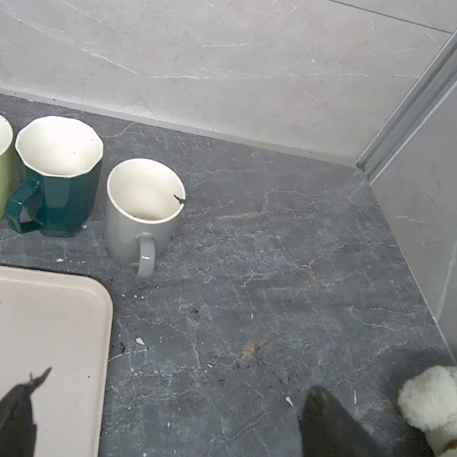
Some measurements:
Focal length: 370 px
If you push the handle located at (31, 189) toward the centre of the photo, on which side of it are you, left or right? Left.
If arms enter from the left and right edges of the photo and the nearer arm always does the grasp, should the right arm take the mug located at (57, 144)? No.
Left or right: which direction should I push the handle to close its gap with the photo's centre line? Right.
